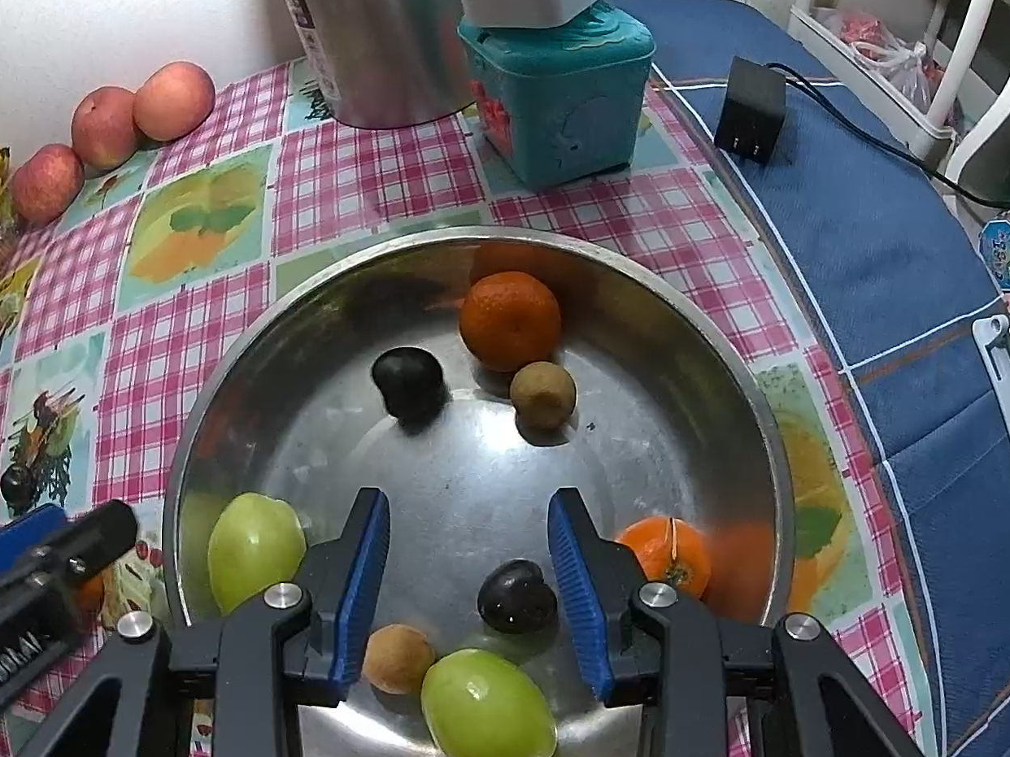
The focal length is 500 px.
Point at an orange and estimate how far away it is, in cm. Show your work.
Pixel: (509, 324)
Edges: (462, 338), (557, 301)
Size in pixels = √((557 - 462)² + (338 - 301)²) = 102 px
Actual size ≈ 3.9 cm
Distance from the camera = focal length · actual size / size in pixels = 500 · 3.9 / 102 = 19.1 cm
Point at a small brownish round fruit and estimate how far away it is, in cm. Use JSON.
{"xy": [396, 661], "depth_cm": 14.9}
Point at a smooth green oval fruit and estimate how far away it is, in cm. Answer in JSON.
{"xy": [487, 716], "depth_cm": 12.5}
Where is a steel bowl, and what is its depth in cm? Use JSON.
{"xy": [672, 430], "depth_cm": 18.6}
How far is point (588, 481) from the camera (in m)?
0.188
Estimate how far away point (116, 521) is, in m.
0.142
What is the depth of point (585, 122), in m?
0.214
